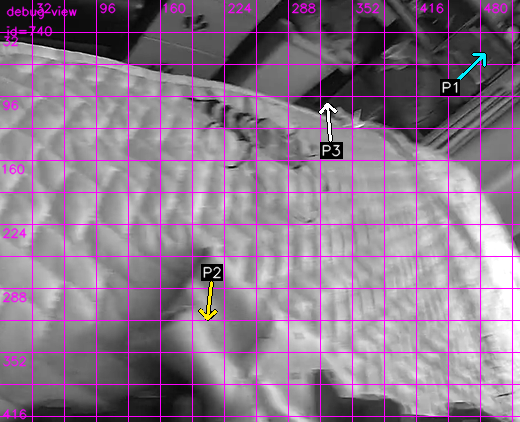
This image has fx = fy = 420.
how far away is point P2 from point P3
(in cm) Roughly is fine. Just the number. 210
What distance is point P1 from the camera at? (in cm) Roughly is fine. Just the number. 170
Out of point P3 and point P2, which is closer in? point P2
